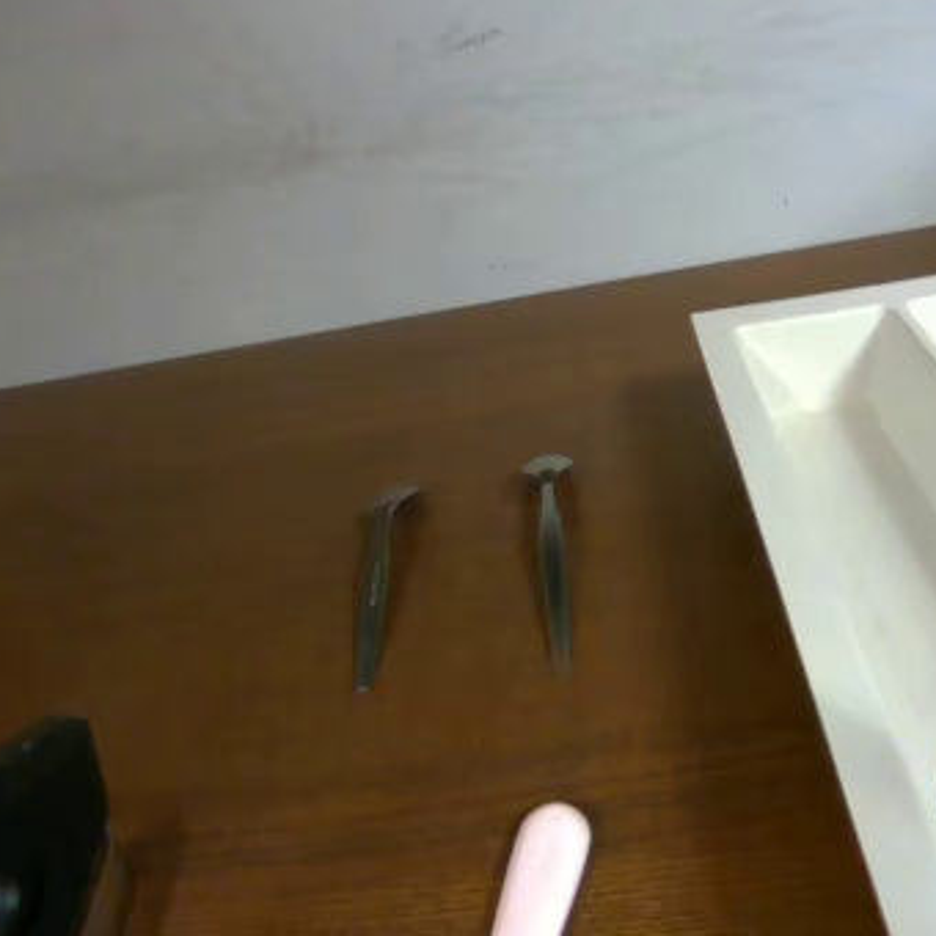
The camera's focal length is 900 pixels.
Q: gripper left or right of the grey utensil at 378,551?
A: right
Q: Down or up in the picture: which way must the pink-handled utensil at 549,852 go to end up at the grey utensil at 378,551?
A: up
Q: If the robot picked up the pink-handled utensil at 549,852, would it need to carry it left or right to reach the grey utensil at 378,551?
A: left
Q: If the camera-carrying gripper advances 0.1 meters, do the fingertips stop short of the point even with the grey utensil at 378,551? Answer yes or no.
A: yes
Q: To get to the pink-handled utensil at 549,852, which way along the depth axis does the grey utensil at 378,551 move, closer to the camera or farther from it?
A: closer
